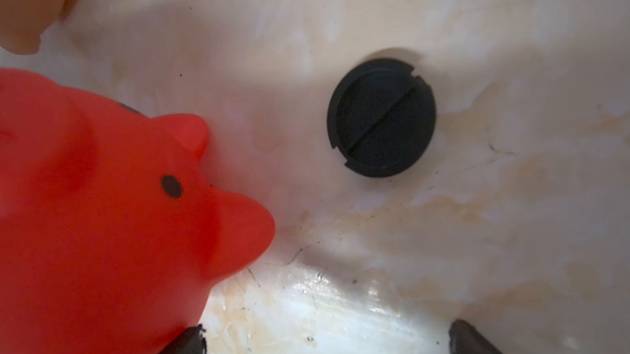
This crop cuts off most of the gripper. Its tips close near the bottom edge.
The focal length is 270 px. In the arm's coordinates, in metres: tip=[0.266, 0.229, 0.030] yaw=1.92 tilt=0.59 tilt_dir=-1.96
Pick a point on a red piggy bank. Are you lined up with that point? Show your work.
Red piggy bank: pixel (98, 238)
Where the gripper would land: (350, 310)
Gap right in the picture ≈ -0.043 m
Gap up in the picture ≈ 0.039 m
Picture right, in the arm's axes = (cos(yaw), sin(yaw)) = (cos(1.92), sin(1.92)) = (-0.342, 0.940)
Picture up, in the arm's axes = (-sin(yaw), cos(yaw)) = (-0.940, -0.342)
Move = gap right * picture right + gap up * picture up = -0.043 * (-0.342, 0.940) + 0.039 * (-0.940, -0.342) = (-0.022, -0.054) m
New position = tip + move = (0.266, 0.229) + (-0.022, -0.054) = (0.244, 0.175) m
Length of the move = sqrt((-0.022)^2 + (-0.054)^2) = 0.058 m
Lined up (within 0.02 m)? 0.058 >= 0.02, so no
